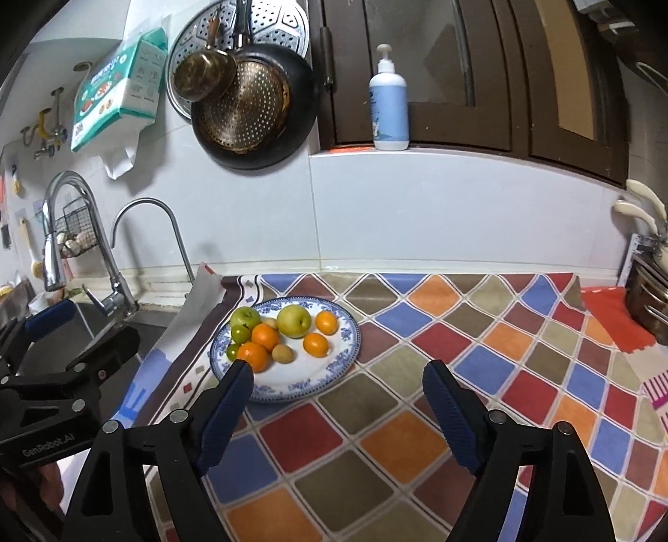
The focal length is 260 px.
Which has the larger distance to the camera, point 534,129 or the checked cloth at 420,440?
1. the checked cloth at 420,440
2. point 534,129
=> 2
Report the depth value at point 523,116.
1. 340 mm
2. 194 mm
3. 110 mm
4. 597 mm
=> 1
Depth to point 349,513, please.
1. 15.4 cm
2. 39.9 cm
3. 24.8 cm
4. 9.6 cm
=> 1
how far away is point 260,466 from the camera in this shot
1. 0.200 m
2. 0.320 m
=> 1
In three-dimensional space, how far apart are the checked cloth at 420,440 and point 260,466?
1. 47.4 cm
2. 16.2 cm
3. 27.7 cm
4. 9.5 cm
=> 2
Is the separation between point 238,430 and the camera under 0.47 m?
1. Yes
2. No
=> 1
